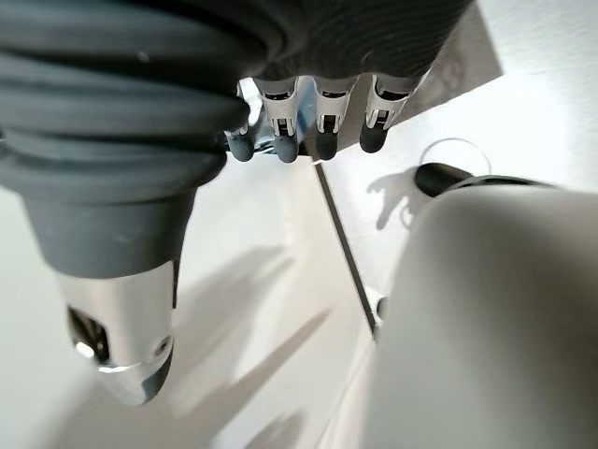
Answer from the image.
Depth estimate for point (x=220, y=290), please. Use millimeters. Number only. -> 298
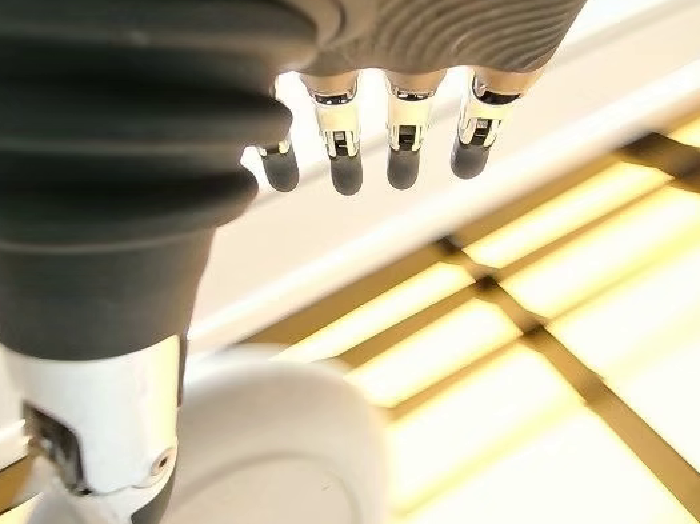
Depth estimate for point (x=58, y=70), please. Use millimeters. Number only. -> 43
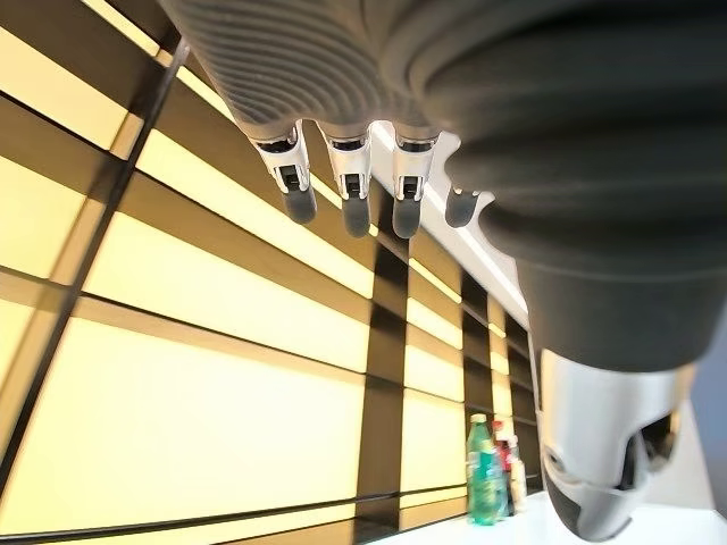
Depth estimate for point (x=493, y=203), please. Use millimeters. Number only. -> 66
